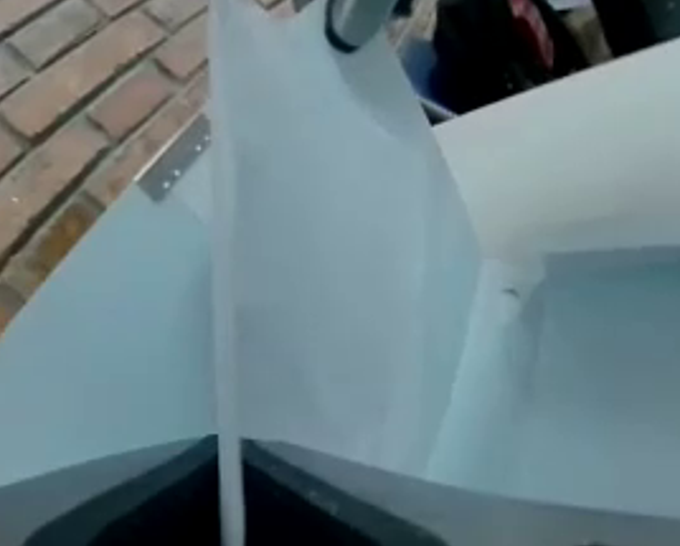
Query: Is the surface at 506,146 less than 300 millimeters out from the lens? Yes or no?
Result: No.
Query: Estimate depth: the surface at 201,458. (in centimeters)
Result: It's roughly 8.8 centimeters from the lens.
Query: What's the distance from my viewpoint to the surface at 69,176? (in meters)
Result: About 0.299 meters from the camera.
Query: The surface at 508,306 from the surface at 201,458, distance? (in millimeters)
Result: About 291 millimeters, straight-line.
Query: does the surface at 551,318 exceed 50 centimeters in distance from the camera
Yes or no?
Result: No.
